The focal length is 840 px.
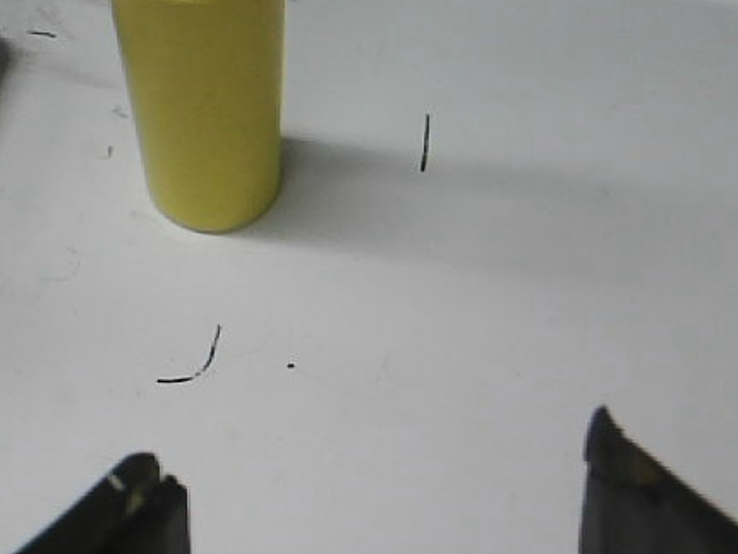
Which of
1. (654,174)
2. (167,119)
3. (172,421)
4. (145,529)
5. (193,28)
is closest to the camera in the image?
(145,529)

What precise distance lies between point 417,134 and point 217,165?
12.7cm

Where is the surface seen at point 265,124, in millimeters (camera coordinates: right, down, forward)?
(-43, -63, 348)

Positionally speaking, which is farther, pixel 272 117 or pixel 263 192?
pixel 263 192

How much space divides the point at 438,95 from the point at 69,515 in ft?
1.27

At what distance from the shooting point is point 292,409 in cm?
35.7

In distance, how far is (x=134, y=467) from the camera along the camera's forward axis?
0.11 meters

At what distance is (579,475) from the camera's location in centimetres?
35.7

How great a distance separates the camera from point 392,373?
37.0 cm

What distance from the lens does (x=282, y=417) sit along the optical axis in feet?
1.16

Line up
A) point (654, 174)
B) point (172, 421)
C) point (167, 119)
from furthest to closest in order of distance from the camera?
point (654, 174)
point (172, 421)
point (167, 119)

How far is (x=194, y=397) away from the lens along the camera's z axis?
1.163ft

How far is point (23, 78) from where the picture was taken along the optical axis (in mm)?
428

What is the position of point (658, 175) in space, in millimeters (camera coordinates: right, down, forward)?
(151, -53, 444)

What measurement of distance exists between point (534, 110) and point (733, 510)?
0.22 m

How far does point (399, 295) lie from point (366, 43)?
15.9 cm

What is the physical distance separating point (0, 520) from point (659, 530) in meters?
0.30

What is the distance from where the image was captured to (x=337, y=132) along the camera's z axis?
434mm

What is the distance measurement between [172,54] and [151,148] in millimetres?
65

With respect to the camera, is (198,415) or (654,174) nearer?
(198,415)

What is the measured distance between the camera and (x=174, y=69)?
0.988ft

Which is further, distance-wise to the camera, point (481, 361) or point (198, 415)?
point (481, 361)

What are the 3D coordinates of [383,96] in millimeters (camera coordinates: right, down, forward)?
(8, -96, 450)
